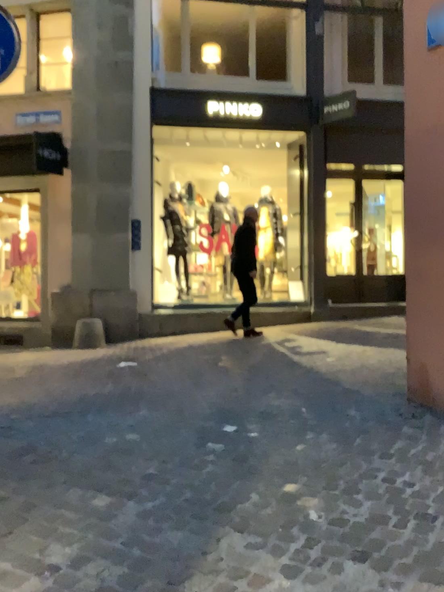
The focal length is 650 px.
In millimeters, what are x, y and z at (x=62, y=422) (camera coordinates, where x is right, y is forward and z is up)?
(-1043, 4283, -823)

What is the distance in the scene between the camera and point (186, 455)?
3.64 m

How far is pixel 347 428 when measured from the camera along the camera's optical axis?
13.3ft

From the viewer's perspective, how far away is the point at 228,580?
240cm

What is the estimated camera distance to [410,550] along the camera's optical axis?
99.8 inches

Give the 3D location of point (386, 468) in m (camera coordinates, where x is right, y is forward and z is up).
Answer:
(0.83, 3.34, -0.87)

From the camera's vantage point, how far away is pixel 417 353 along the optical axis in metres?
4.44

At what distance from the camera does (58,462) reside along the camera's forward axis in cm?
361

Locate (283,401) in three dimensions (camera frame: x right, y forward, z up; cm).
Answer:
(44, 475, -76)

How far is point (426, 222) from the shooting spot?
427cm

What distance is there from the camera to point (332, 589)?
2306mm

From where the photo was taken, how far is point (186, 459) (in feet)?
11.8
